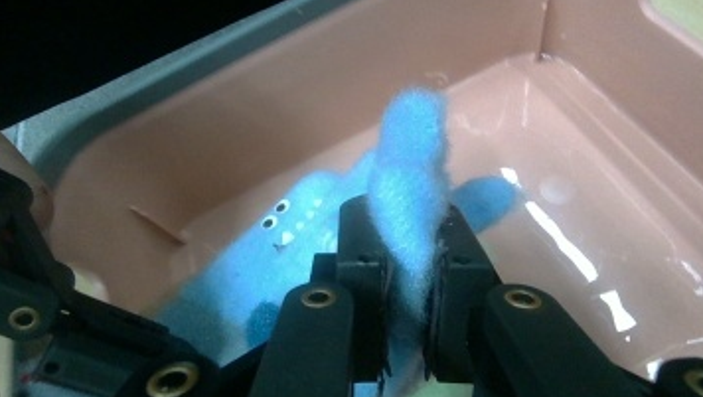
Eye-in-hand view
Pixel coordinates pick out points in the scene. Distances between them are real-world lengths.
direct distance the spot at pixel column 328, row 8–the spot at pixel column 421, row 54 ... 58 mm
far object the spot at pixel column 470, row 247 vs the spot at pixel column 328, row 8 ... the spot at pixel column 328, row 8
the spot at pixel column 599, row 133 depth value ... 209 mm
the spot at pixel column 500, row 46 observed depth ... 236 mm
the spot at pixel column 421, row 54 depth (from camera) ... 220 mm
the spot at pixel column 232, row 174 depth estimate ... 232 mm
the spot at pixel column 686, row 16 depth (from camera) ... 162 mm
